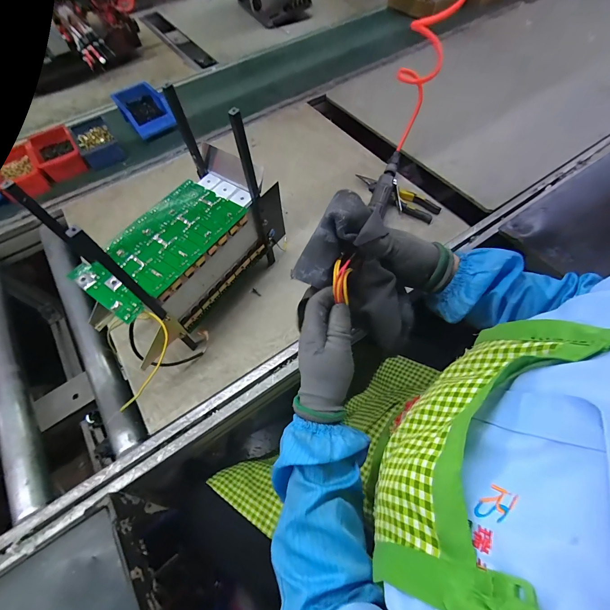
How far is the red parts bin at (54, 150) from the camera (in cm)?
74.8
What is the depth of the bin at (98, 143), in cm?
78.8
